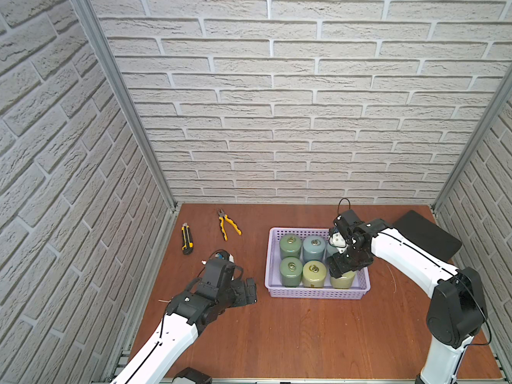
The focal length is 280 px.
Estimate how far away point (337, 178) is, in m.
1.167
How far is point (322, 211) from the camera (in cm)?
121.9
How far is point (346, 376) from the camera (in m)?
0.806
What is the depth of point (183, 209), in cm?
121.8
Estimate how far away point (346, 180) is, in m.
1.172
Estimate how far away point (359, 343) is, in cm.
86.4
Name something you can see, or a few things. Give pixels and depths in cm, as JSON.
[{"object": "yellow black utility knife", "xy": [187, 246], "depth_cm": 106.8}, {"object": "yellow black pliers", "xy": [223, 216], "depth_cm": 116.3}, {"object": "black plastic tool case", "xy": [431, 233], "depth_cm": 107.1}, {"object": "lilac perforated plastic basket", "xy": [298, 267], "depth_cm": 92.9}]
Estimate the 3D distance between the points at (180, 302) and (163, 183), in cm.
75.9
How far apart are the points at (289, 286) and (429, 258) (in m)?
0.532
